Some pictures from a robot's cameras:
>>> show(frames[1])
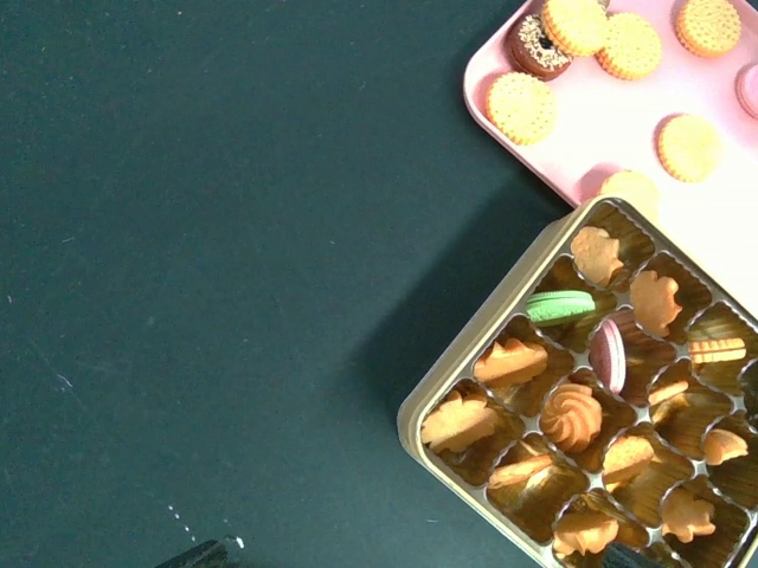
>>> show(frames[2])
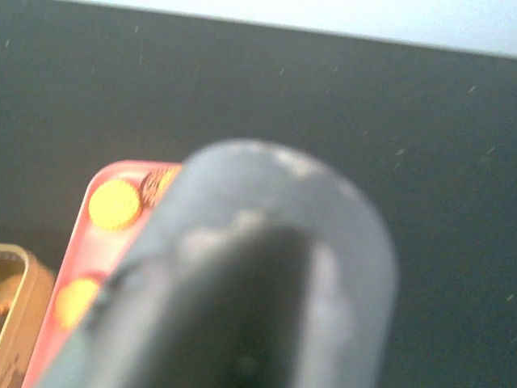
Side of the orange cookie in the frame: left.
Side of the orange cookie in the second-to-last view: right.
